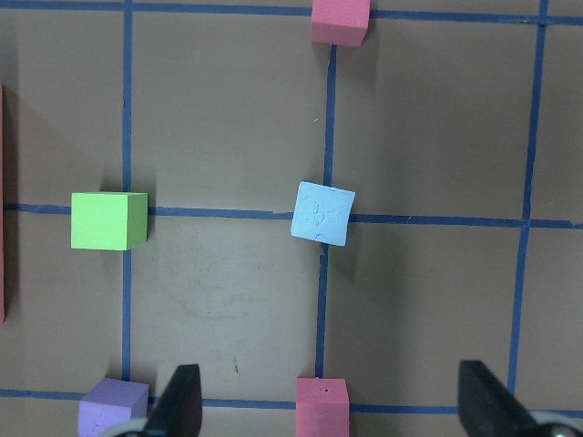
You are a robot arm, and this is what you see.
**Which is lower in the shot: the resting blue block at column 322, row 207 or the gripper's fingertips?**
the gripper's fingertips

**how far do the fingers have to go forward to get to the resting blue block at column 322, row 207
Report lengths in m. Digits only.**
0.301

